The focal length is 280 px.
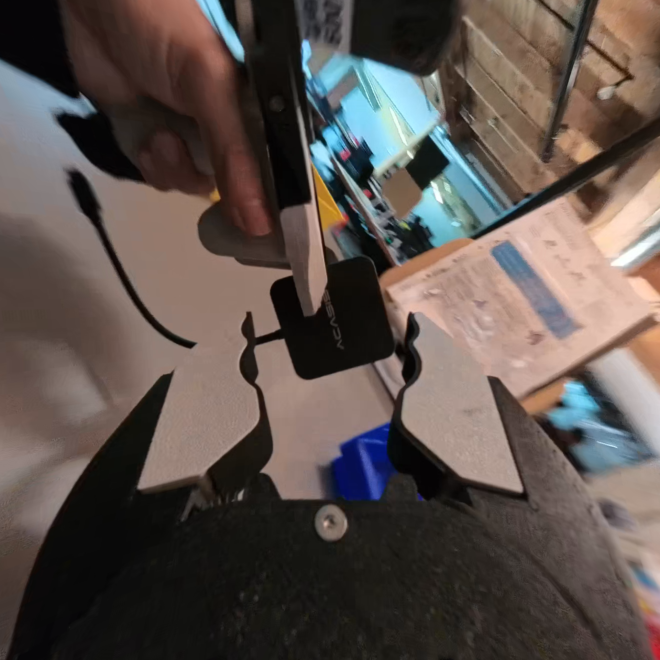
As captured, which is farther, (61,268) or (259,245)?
(61,268)

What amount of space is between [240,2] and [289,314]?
0.13m

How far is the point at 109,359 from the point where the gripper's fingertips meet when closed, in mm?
158

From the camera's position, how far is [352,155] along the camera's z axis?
4.38 metres

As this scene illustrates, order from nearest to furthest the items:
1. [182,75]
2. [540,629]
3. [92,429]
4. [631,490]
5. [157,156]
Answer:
[540,629], [182,75], [157,156], [92,429], [631,490]

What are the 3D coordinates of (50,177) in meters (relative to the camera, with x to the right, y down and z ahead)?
(-0.221, -0.121, 0.219)

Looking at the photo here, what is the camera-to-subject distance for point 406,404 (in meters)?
0.08

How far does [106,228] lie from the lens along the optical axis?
23.5cm

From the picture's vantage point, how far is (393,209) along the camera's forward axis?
6.599 feet

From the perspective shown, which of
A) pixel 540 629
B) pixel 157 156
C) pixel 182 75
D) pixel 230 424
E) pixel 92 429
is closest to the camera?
pixel 540 629

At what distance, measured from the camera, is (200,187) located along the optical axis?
15.7 cm

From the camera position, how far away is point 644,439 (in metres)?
4.79

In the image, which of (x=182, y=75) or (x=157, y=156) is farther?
(x=157, y=156)

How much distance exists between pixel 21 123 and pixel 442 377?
1.186 feet

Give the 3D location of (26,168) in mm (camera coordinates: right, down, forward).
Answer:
(-227, -121, 207)

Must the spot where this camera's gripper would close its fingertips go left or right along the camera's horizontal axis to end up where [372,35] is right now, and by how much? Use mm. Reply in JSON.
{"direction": "right", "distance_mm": 22}

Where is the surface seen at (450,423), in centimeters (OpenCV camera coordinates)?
(3.2, 2.5, 7.3)

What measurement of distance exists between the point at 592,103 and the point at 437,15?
211.68 inches

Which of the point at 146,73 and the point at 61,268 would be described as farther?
the point at 61,268

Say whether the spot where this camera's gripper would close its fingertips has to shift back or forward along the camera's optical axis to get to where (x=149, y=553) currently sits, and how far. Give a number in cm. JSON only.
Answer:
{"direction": "back", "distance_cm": 9.8}

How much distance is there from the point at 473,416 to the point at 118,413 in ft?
0.67

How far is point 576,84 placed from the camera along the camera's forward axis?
350.7cm

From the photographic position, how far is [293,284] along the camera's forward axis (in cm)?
15.4

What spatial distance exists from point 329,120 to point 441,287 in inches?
153.54

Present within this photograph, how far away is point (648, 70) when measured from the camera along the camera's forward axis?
269.1 centimetres

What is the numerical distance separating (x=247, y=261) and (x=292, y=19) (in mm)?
111

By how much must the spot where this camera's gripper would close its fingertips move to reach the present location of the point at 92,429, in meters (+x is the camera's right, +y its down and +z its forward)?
(-0.139, 0.067, 0.018)
